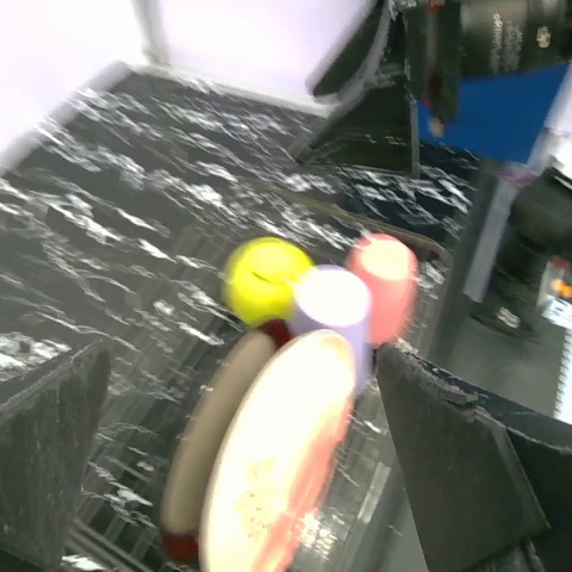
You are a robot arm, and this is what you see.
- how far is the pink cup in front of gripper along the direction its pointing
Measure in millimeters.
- Roughly 222 mm.
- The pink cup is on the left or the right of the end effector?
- Right.
